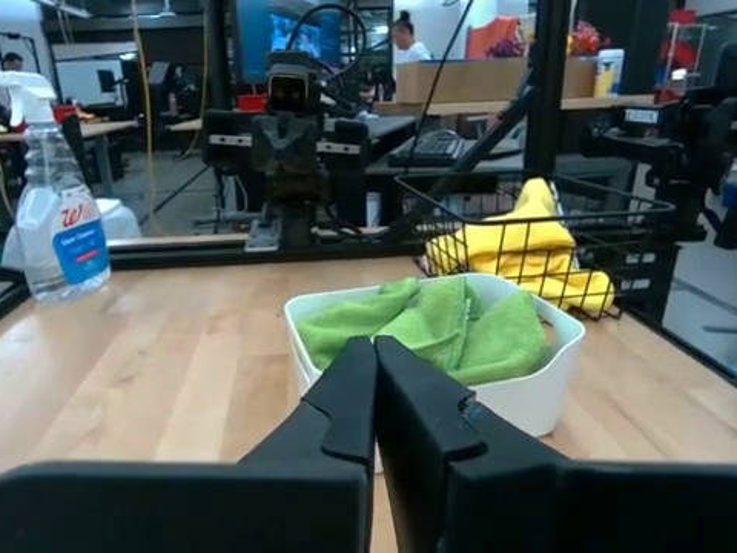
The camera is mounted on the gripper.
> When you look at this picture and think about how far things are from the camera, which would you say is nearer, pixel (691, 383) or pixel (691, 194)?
Pixel (691, 383) sits closer.
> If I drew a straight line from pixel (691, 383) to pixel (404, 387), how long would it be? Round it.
46cm or so.
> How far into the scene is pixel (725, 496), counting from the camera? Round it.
The depth is 4cm.
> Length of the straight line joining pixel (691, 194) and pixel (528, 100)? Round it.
Just about 30cm.
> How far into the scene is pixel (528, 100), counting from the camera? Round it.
75cm, roughly.
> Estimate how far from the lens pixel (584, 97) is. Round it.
Somewhere near 269cm.
